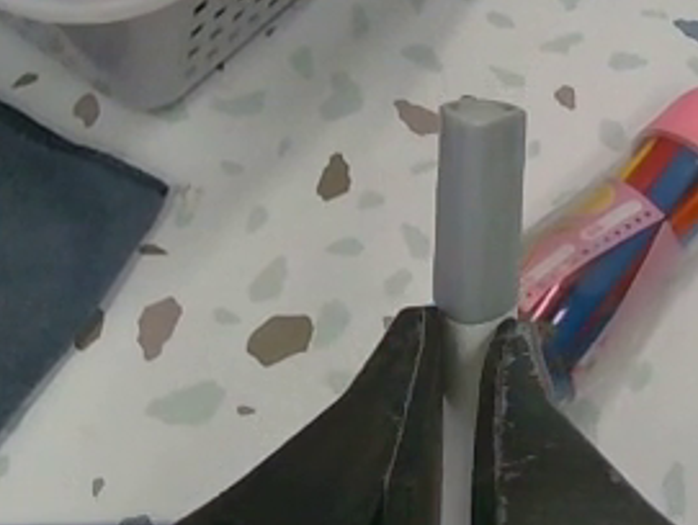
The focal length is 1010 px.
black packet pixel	Black packet not visible.
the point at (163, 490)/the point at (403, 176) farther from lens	The point at (403, 176).
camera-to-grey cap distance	13.5 centimeters.
